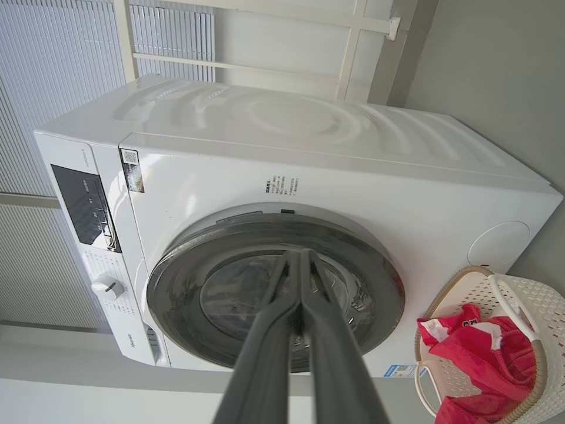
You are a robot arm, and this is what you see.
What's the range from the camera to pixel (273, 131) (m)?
Roughly 0.54 meters.
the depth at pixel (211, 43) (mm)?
Roughly 1278 millimeters.
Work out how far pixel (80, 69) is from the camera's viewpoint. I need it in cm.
Roughly 132 centimeters.
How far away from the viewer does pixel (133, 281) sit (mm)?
Roughly 575 millimeters.
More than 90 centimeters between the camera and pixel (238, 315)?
No.
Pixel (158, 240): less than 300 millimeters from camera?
No.
